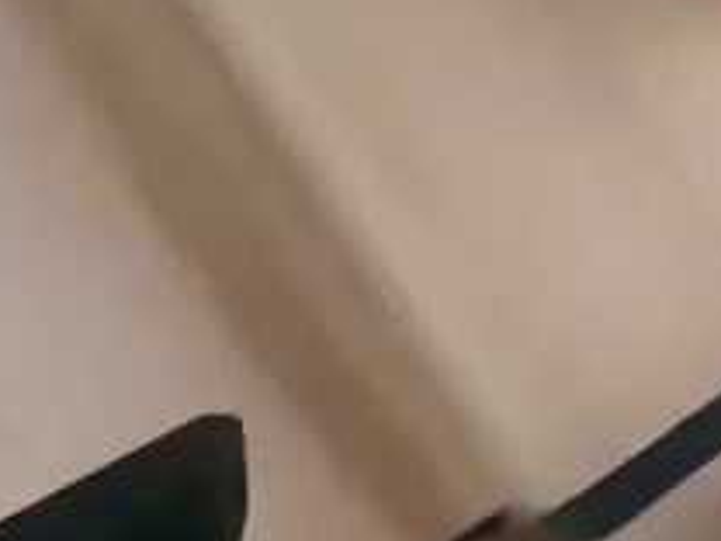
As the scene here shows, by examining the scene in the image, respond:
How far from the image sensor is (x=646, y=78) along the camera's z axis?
30.7cm

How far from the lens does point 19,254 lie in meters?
0.416

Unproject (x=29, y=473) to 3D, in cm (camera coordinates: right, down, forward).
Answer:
(-10.8, 6.7, 39.4)

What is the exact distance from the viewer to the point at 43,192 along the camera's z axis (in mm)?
424

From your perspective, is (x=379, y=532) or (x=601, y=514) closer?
(x=601, y=514)

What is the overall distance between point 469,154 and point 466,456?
15.8 cm

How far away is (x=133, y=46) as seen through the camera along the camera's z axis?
17.55 inches

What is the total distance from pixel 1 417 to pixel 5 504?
0.029 m

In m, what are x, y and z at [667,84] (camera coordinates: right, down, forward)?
(0.086, -0.052, 0.307)

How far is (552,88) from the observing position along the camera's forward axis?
0.989ft

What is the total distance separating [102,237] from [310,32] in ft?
0.513

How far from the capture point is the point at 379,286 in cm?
28.3

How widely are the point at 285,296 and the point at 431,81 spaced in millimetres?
148

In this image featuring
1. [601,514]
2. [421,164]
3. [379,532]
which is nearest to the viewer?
[601,514]

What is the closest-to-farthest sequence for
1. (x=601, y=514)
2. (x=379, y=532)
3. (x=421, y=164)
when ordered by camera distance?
(x=601, y=514) → (x=421, y=164) → (x=379, y=532)

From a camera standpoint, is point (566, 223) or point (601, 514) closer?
point (601, 514)

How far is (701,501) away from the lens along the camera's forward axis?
0.423 meters

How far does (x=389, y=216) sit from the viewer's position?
28.4 cm

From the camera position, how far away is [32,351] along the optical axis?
407mm

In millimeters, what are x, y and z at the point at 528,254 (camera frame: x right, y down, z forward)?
(44, -4, 286)

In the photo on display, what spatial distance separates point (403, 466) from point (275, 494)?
0.046m

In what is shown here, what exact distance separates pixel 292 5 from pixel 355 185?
0.169 ft

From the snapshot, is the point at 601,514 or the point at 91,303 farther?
the point at 91,303
